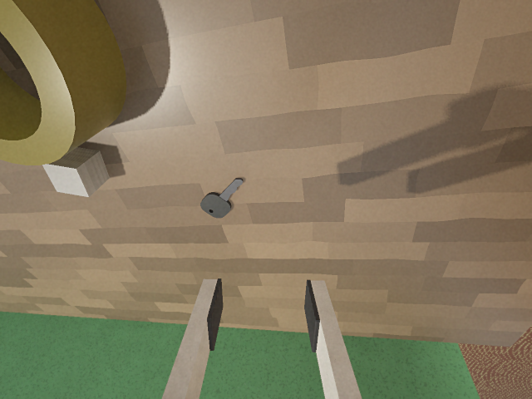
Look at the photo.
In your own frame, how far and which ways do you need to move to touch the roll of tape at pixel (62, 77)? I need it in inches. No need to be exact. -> left: 4, up: 4, forward: 1
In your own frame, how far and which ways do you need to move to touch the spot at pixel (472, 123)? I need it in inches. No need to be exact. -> right: 5, up: 3, forward: 2
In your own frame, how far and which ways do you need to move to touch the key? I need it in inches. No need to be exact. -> left: 1, up: 1, forward: 4
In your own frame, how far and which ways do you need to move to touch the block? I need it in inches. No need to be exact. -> left: 5, up: 2, forward: 3
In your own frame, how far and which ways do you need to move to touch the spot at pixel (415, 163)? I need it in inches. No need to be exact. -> right: 4, up: 2, forward: 2
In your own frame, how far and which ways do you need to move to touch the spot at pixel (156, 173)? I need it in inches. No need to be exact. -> left: 4, up: 2, forward: 4
